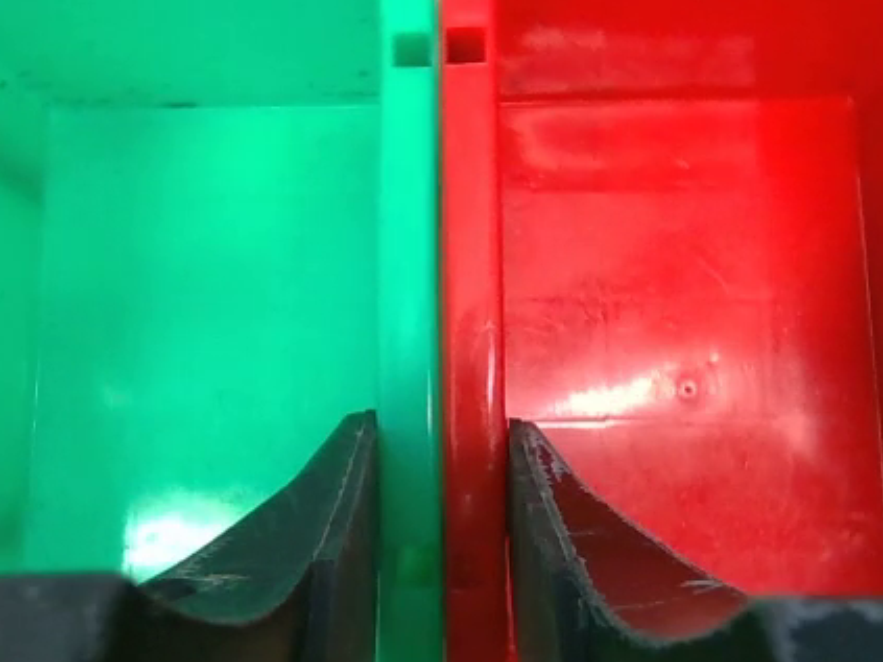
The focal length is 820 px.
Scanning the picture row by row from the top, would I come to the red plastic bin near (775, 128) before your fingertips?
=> yes
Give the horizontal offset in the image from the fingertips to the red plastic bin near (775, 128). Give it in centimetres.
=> right 8.4
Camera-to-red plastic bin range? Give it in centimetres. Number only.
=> 21.2
